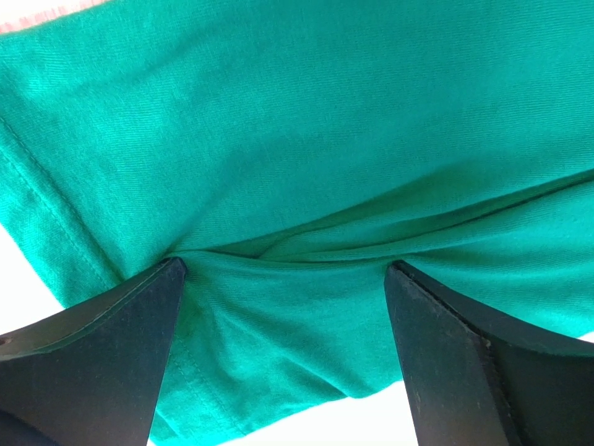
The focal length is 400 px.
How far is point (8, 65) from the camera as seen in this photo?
10.2 centimetres

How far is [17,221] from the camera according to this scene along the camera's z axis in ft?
0.406

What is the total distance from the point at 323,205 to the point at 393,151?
3.0cm

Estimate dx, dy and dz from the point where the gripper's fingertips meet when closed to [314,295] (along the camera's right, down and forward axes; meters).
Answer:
(0.013, 0.013, 0.012)

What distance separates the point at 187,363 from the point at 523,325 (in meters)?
0.129

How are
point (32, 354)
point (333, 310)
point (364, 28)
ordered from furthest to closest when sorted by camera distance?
1. point (333, 310)
2. point (364, 28)
3. point (32, 354)

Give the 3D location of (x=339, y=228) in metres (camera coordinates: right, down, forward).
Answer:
(0.015, 0.002, 0.148)

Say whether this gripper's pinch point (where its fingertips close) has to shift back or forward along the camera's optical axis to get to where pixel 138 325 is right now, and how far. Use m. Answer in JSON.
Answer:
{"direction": "back", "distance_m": 0.042}

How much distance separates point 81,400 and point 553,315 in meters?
0.182

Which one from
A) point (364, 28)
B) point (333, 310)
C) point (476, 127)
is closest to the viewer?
point (364, 28)

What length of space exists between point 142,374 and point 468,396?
0.083 m

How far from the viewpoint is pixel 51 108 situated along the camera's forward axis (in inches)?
4.42

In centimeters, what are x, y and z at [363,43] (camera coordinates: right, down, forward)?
(1.9, -5.2, 11.6)

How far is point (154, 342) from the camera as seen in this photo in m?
0.120

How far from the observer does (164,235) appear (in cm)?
13.9

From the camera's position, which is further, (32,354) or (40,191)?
(40,191)

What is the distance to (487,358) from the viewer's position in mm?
76

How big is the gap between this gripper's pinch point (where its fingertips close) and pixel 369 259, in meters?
0.034

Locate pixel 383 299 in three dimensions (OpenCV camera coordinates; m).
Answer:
(0.036, 0.032, 0.167)

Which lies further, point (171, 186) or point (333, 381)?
point (333, 381)

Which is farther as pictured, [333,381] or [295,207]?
[333,381]

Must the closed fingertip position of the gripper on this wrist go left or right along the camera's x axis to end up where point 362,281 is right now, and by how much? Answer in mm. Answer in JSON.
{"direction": "right", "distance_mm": 32}

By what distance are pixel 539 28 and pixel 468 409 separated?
0.109m

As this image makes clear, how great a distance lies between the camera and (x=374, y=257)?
155 millimetres

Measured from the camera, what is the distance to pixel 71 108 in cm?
11.4

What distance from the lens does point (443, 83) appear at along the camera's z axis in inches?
4.96
